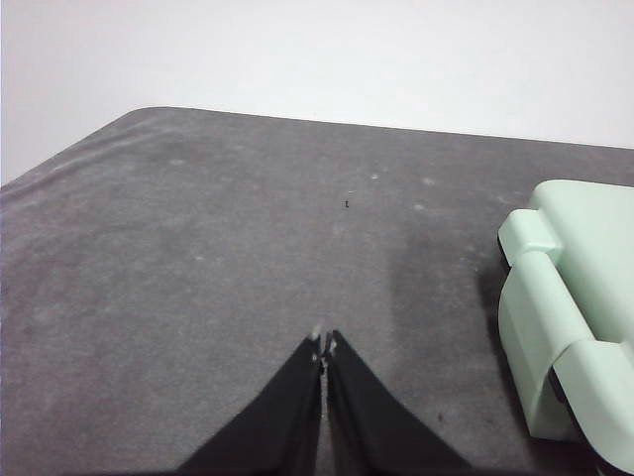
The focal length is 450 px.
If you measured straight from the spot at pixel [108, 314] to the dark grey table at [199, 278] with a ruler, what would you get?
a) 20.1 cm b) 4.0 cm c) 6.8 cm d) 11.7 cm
c
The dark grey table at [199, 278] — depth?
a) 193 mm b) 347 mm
b
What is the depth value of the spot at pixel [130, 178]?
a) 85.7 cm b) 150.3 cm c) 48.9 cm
c
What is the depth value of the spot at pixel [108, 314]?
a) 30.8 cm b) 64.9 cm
a
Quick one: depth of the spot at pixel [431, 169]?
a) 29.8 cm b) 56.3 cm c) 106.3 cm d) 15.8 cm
b
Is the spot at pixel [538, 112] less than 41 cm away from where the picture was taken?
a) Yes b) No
b
